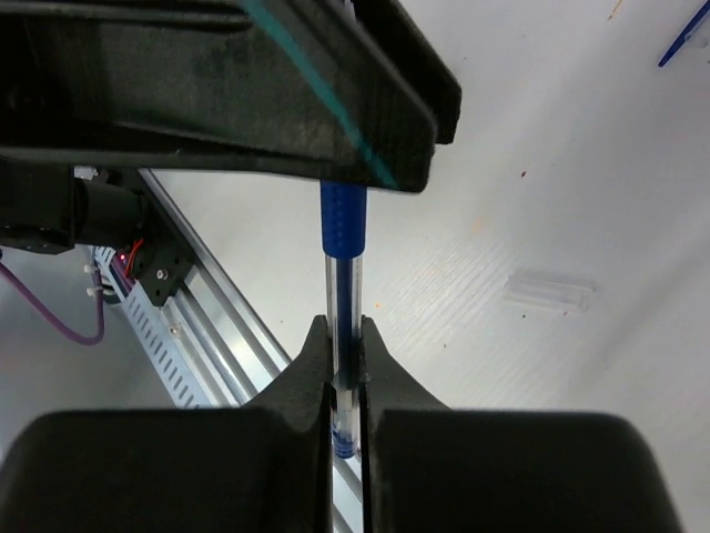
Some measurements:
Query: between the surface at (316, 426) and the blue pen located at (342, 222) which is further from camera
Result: the blue pen located at (342, 222)
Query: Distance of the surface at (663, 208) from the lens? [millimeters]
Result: That's 214 millimeters.
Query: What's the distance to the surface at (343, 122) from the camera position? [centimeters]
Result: I'd estimate 7 centimeters.
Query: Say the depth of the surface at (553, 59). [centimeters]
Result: Around 25 centimeters.
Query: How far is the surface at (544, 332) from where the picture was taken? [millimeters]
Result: Looks like 240 millimeters.
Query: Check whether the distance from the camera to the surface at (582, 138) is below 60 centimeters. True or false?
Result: true
